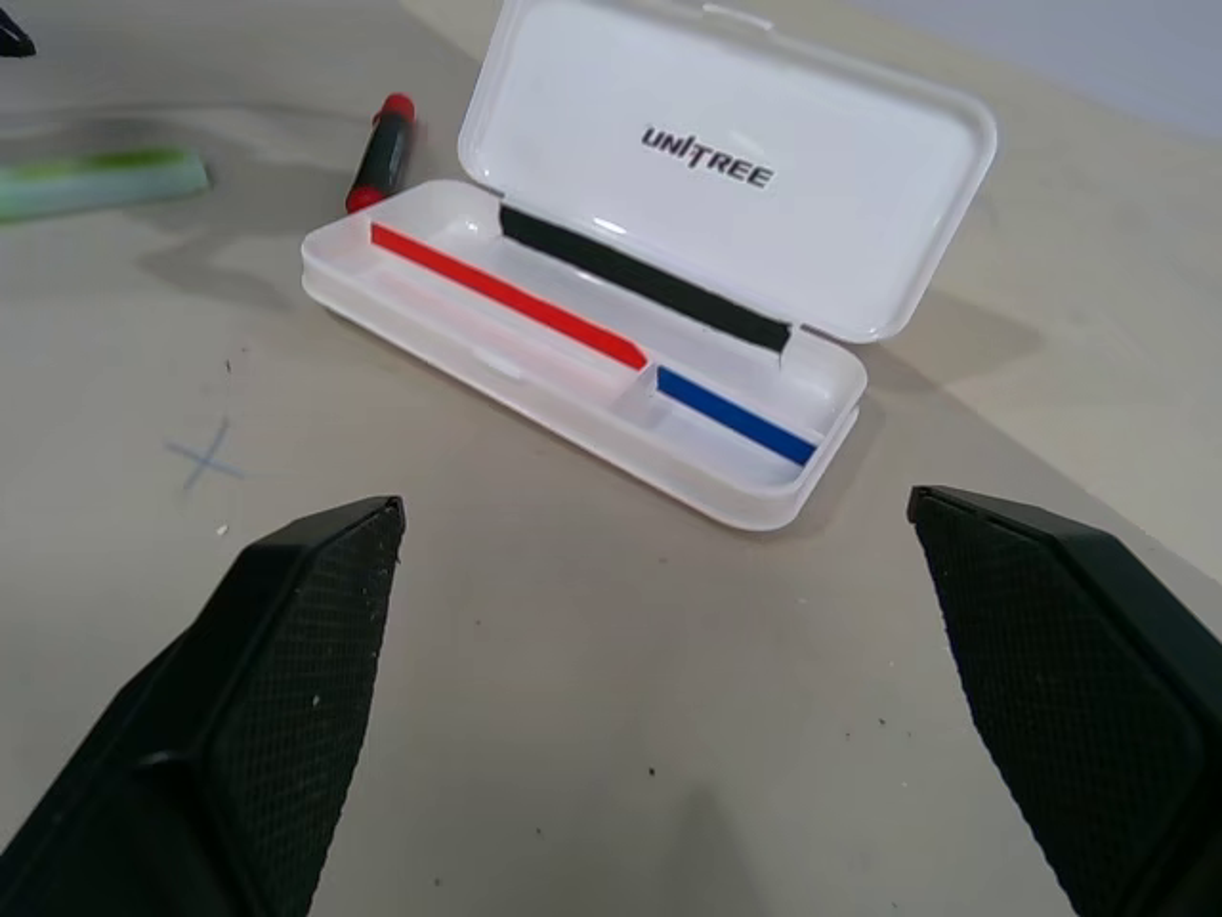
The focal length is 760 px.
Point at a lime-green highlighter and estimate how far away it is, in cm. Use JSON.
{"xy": [138, 176], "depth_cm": 28.5}
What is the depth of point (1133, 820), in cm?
6.1
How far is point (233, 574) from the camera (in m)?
0.071
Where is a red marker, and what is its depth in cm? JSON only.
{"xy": [388, 151], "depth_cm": 31.0}
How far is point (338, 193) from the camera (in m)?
0.314
